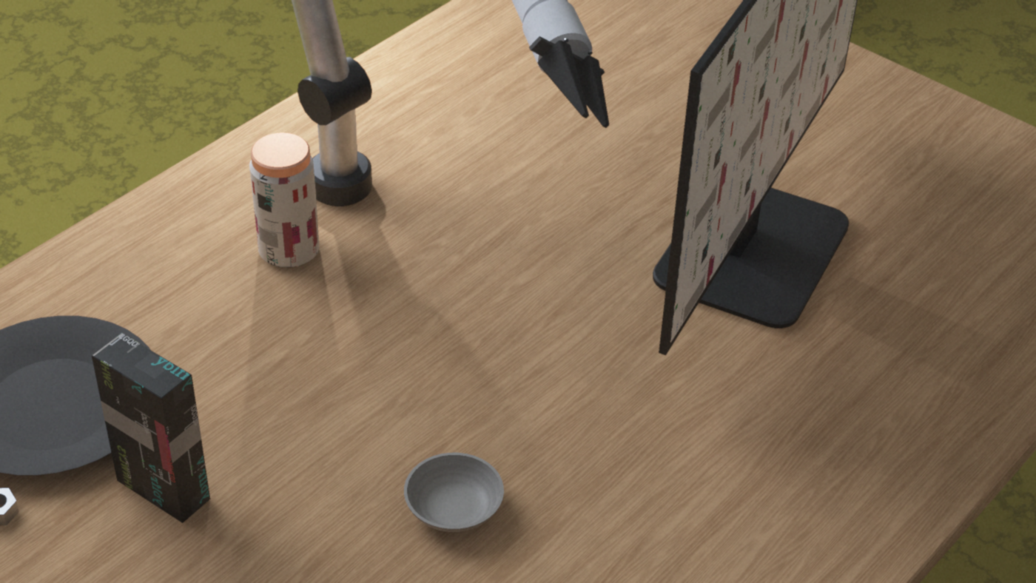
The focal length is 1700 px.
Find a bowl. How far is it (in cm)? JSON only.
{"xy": [453, 491], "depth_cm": 165.5}
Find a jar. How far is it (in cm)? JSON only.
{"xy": [284, 200], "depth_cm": 182.1}
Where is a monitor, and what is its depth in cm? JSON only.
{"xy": [742, 160], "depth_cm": 171.9}
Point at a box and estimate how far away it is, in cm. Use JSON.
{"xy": [152, 426], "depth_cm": 154.6}
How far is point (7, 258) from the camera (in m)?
2.939
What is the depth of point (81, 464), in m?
1.646
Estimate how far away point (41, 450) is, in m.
1.680
